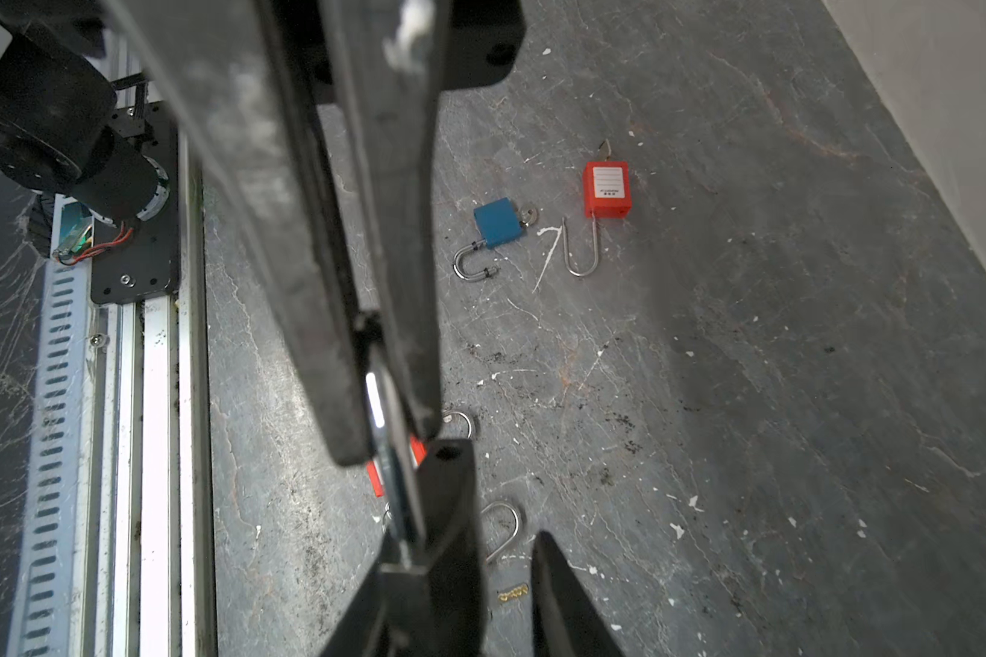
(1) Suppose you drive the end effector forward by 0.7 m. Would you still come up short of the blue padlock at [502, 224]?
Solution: nope
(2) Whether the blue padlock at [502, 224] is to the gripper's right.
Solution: yep
